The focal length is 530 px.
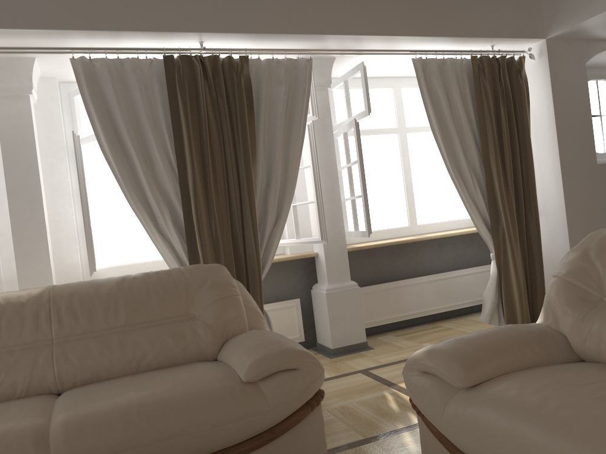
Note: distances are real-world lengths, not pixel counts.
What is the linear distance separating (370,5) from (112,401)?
10.0ft

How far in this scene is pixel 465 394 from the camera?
174 centimetres

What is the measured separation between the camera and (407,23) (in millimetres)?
3817

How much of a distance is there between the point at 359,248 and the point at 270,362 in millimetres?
2323

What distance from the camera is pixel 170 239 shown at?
11.0 ft

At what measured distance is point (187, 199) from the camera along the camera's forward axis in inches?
130

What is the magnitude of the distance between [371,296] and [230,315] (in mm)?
2139

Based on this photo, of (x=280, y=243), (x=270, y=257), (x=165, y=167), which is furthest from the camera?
(x=280, y=243)

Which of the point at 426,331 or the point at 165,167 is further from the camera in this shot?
the point at 426,331

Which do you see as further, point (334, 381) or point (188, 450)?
point (334, 381)

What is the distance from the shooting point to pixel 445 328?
179 inches

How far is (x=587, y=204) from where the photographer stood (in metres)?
4.40

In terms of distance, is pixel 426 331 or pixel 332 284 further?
pixel 426 331

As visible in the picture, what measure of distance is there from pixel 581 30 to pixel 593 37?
0.33 m

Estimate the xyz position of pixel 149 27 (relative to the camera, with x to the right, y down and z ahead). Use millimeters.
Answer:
(-919, -1195, 3159)

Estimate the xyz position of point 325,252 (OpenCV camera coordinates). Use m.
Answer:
(0.17, 0.20, 4.10)

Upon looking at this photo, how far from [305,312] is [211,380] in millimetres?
2335

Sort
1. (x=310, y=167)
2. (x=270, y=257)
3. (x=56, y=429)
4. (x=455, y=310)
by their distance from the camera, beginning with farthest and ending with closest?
1. (x=455, y=310)
2. (x=310, y=167)
3. (x=270, y=257)
4. (x=56, y=429)

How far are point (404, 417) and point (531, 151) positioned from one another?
8.58 feet

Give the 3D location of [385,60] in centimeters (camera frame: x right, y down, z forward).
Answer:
(68, -138, 437)

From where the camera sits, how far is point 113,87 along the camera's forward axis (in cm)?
322

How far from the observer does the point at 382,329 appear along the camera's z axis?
184 inches

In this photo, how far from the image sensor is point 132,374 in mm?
2427
